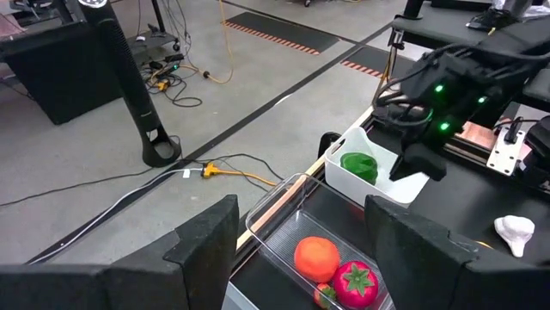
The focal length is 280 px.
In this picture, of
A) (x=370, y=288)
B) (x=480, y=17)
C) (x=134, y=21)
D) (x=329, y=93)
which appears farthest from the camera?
(x=134, y=21)

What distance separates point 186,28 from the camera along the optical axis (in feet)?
11.577

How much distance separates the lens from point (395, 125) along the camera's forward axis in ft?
1.536

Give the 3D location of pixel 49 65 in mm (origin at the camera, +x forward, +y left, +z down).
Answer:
(2011, 1666, -670)

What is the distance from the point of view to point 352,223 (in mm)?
564

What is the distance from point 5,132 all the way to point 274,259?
8.875 ft

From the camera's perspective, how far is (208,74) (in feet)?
8.886

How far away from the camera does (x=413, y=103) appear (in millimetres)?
415

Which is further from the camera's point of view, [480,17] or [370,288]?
[480,17]

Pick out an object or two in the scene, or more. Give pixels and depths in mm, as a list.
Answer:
- strawberry (323, 294): 435 mm

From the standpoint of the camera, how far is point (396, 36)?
3.320 ft

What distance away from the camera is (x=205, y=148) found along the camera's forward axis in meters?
1.985

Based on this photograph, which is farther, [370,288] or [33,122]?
[33,122]

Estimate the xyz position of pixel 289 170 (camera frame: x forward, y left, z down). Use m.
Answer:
(1.808, -0.076, 0.085)

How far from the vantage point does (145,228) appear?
1.529m

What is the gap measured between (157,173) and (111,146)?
1.653ft

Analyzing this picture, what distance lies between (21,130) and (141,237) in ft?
5.201

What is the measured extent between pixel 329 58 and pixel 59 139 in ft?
8.194
